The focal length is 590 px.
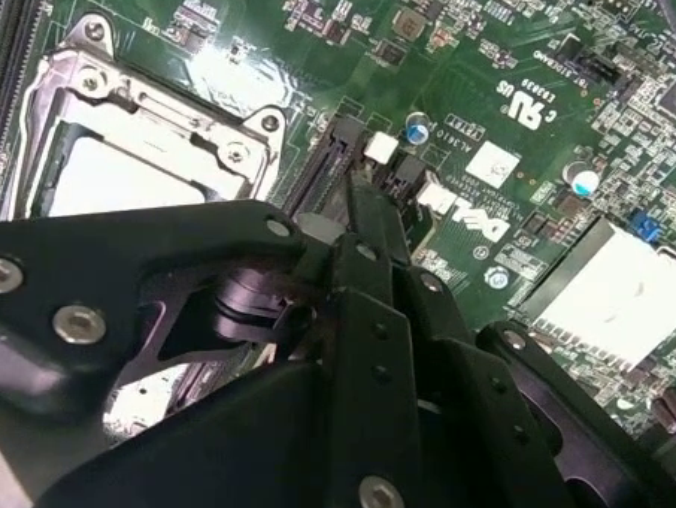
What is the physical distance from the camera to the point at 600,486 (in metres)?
0.103

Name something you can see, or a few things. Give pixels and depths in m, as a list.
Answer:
- socket [136,165]: 0.178 m
- heatsink [614,293]: 0.198 m

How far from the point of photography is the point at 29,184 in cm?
18.5

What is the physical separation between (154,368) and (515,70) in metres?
0.130

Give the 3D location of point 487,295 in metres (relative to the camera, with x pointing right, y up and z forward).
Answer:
(0.052, -0.014, 0.211)

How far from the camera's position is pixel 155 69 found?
17.0cm

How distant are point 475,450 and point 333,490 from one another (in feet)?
0.100

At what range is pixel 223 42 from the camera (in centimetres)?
16.6

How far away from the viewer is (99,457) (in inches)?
2.49

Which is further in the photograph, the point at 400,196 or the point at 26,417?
the point at 400,196

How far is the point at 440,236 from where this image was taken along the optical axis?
19.9cm

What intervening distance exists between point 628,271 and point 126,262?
0.166 meters

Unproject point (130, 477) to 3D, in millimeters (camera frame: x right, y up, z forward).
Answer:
(-22, -23, 62)

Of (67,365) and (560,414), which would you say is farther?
(560,414)

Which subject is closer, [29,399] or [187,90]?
[29,399]

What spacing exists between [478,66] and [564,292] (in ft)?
0.264

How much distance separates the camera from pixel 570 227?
195mm

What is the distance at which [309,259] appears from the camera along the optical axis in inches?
4.97
